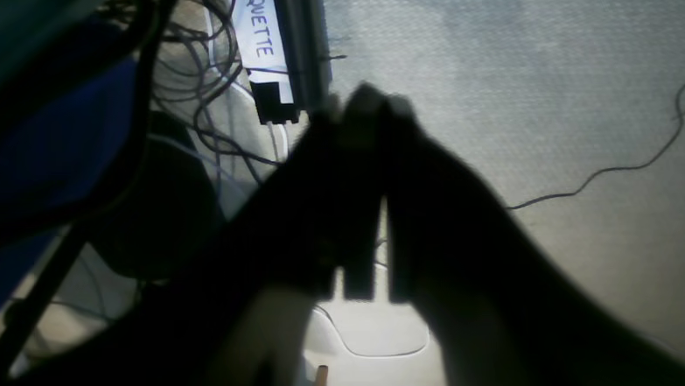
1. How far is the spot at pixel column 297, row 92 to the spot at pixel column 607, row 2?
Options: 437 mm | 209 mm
437 mm
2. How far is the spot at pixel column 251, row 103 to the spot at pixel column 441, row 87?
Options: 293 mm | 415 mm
293 mm
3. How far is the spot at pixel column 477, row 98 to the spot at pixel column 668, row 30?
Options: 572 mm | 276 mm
276 mm
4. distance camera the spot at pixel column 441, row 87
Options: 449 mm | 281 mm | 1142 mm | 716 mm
716 mm
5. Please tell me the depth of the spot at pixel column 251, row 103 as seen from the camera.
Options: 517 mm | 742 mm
742 mm
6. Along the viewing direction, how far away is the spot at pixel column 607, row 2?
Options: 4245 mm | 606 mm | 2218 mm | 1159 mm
606 mm
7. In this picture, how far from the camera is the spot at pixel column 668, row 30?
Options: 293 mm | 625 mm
625 mm
